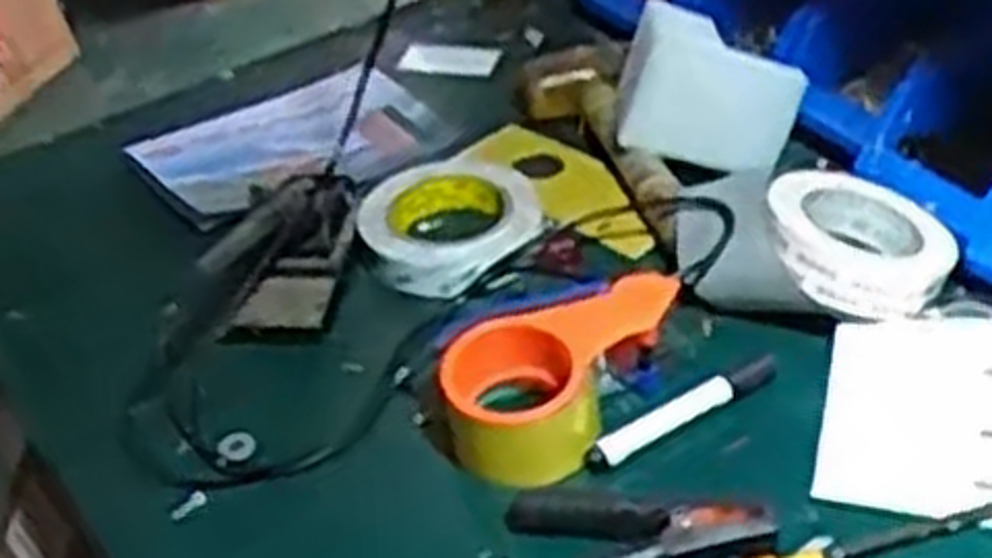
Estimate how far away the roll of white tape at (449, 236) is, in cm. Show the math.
Opposite edges: (382, 281), (530, 182)
True size ≈ 11.9 cm
Apparent size = √((530 - 382)² + (281 - 182)²) = 178 px
Focal length ≈ 1540 px
Distance = focal length × true size / apparent size = 1540 × 11.9 / 178 = 103.0 cm
